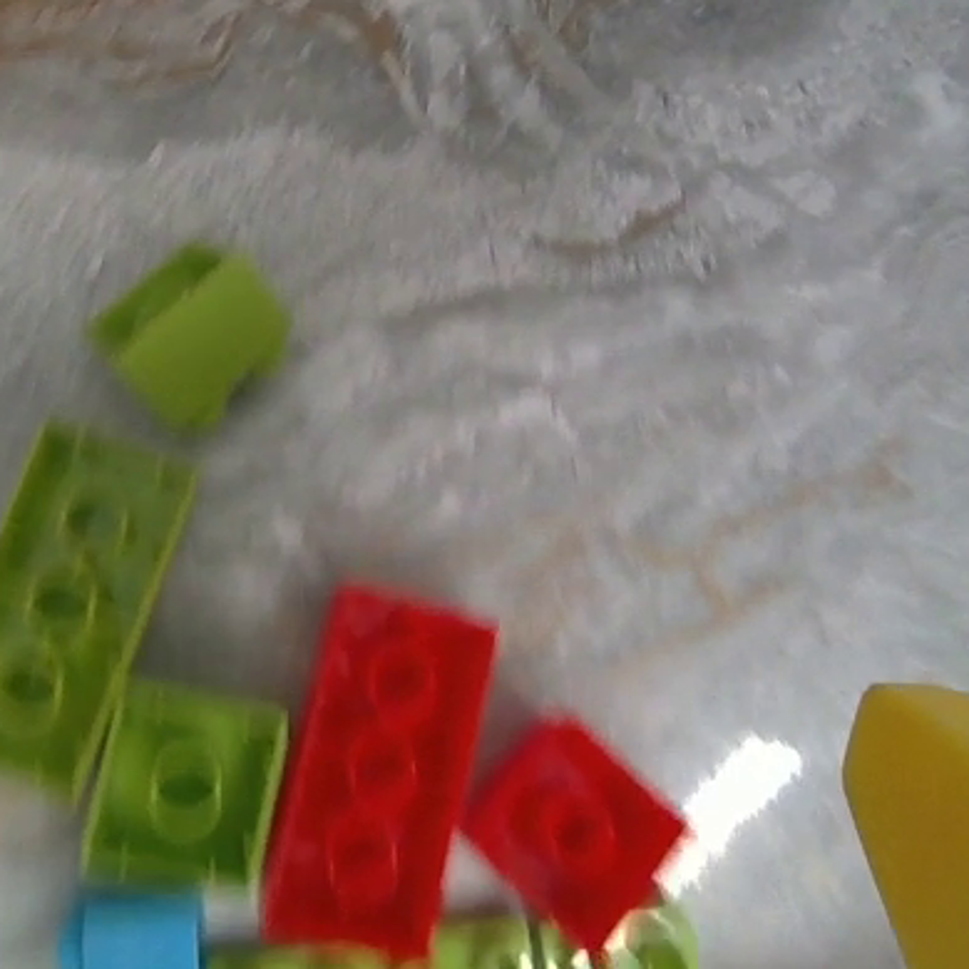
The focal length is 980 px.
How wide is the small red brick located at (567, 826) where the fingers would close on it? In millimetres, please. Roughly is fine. The small red brick located at (567, 826): about 36 millimetres.
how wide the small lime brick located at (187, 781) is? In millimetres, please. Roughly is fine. It's about 32 millimetres across.
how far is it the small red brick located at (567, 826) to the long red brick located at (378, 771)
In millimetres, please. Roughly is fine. Around 38 millimetres.
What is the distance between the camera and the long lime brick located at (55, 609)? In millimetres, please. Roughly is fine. Its depth is about 181 millimetres.
